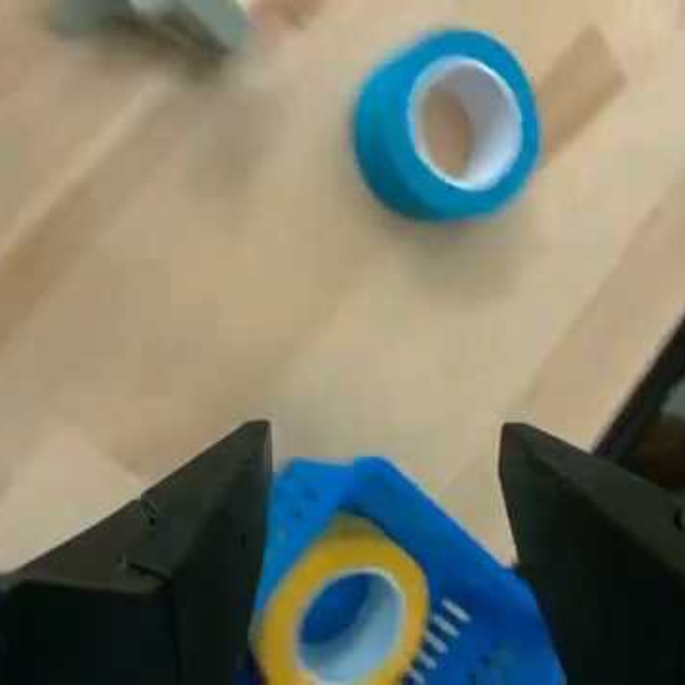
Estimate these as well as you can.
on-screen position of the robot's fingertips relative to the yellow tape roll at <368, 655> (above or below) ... above
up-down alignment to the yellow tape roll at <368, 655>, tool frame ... 12 cm down
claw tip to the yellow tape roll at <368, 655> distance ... 14 cm
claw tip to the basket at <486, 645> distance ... 14 cm
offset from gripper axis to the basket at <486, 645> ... 4 cm to the right, 11 cm down
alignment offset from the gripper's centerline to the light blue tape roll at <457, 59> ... 3 cm to the right, 8 cm up
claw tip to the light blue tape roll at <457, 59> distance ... 15 cm
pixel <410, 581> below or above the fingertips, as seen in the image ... below
